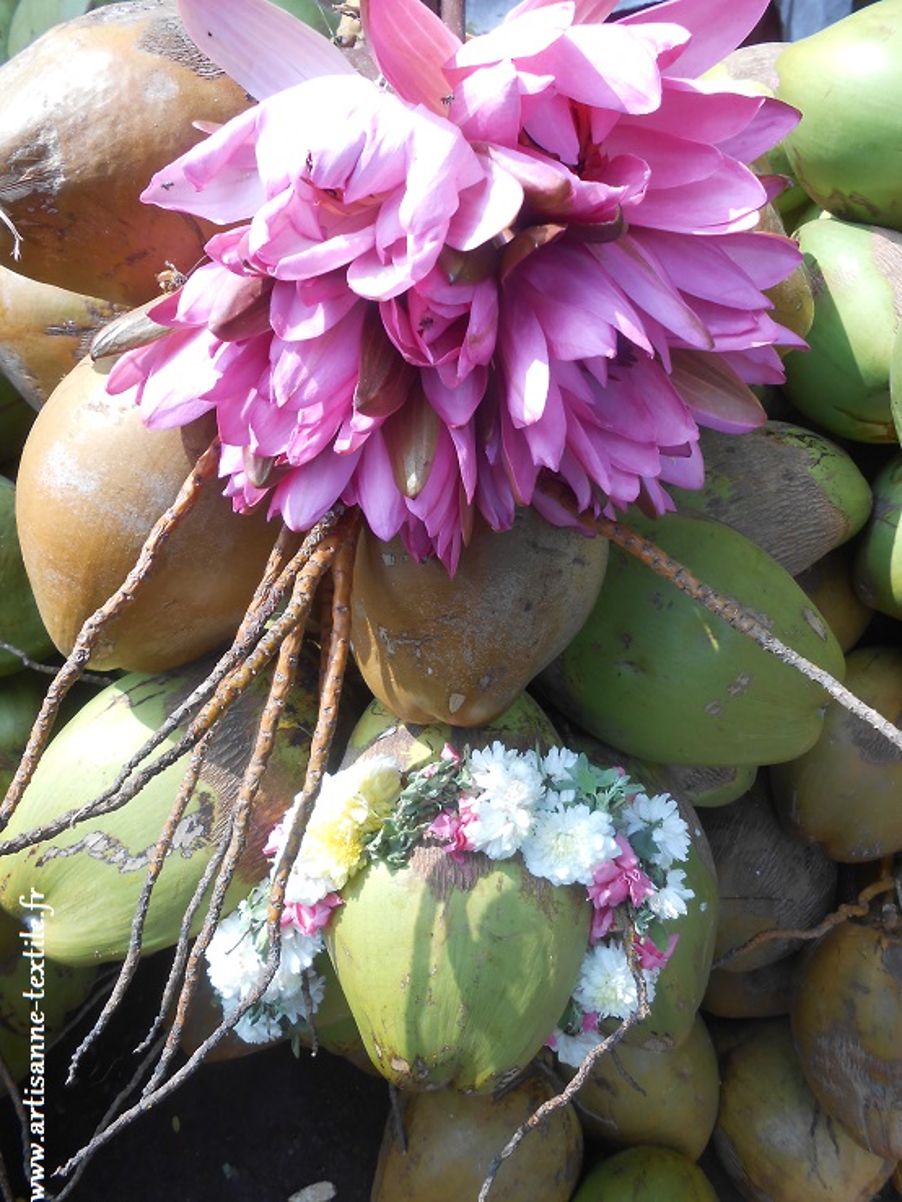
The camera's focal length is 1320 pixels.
Query: Is the dried stem seen at (287,857) out past 40 cm from the camera? True or false?
Result: True
Query: What's the camera's distance to the green coconut seen at (696,657) in centimeters? Round it.
Result: Approx. 92 cm
Query: What distance separates the flower garland seen at (468,821) from the camera in centimeters? Round it.
Result: Approx. 87 cm
Query: What's the camera depth reading for the pink flower in garland seen at (616,886) in centimeters? Round it.
Result: Approx. 89 cm
